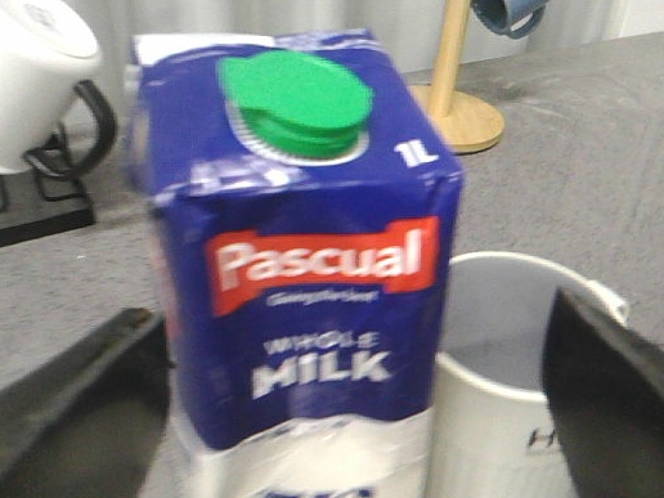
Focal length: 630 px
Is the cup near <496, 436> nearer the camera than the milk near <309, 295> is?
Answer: no
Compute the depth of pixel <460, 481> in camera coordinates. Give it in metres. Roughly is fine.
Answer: approx. 0.26 metres
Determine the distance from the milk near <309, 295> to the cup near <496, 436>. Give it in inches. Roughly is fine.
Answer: approx. 4 inches
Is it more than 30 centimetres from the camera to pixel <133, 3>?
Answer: yes
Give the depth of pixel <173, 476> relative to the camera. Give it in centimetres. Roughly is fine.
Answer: approx. 30 centimetres
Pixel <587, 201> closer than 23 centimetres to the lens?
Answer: no
